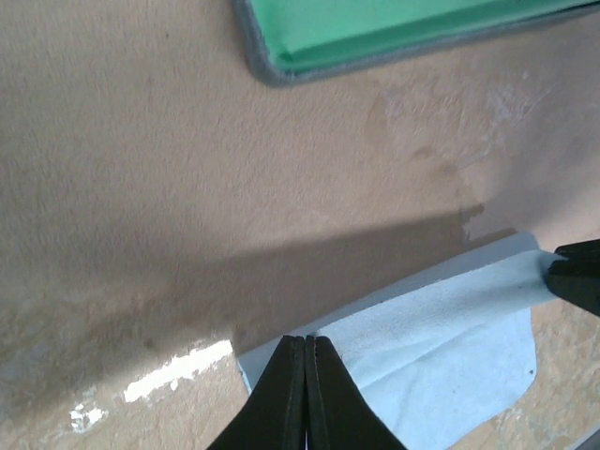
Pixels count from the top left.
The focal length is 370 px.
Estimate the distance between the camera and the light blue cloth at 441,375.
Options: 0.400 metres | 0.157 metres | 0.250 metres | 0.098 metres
0.157 metres
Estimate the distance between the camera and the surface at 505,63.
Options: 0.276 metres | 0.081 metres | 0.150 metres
0.150 metres
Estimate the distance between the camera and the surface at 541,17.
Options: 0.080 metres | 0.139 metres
0.139 metres
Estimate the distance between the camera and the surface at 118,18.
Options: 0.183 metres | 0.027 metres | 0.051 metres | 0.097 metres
0.097 metres
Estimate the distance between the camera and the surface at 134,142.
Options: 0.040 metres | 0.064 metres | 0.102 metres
0.102 metres
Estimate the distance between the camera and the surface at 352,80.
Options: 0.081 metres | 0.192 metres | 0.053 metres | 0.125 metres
0.125 metres
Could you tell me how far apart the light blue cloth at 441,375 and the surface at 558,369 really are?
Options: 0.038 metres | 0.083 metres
0.083 metres
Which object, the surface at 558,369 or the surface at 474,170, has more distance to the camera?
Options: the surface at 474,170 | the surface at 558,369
the surface at 558,369
